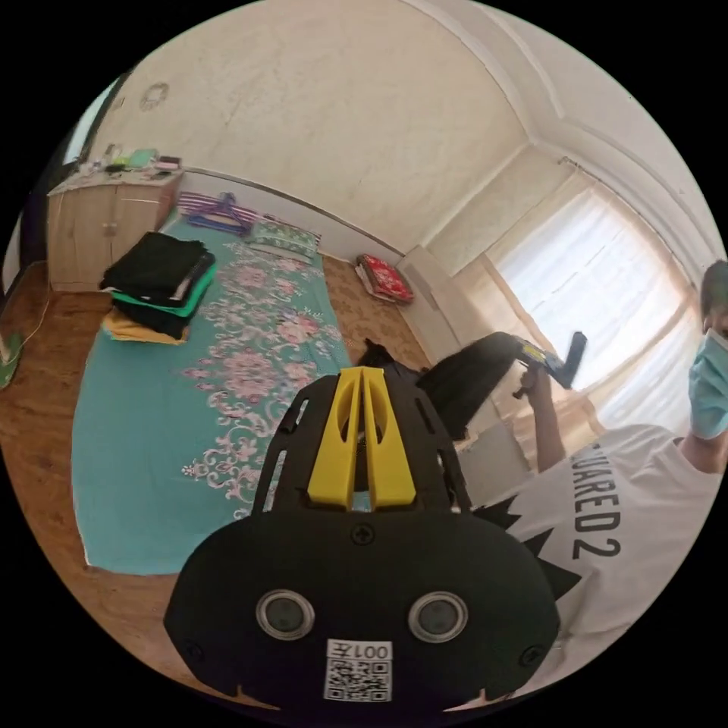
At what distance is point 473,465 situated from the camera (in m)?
1.705

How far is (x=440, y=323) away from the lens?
1.967 metres

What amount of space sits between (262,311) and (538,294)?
6.533ft

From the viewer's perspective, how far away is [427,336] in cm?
202.6

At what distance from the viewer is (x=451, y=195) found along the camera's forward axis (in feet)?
5.513

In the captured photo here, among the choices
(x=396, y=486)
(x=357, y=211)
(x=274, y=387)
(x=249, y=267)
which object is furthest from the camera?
(x=357, y=211)

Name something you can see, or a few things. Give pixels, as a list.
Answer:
- teal floral rug (152, 424)

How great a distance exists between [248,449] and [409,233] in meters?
2.403

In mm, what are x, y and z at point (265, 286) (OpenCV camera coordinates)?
(-583, -476, 1087)

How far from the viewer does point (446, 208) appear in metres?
1.817

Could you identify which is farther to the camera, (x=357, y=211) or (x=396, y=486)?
(x=357, y=211)

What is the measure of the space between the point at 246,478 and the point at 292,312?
2.823 feet

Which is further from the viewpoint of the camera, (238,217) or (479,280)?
(479,280)

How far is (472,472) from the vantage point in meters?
1.714

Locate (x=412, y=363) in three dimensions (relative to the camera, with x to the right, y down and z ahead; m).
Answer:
(0.357, -0.048, 1.633)

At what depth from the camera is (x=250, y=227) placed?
1221 mm

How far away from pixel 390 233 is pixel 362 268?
50.9 centimetres

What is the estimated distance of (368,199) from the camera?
154.0 cm
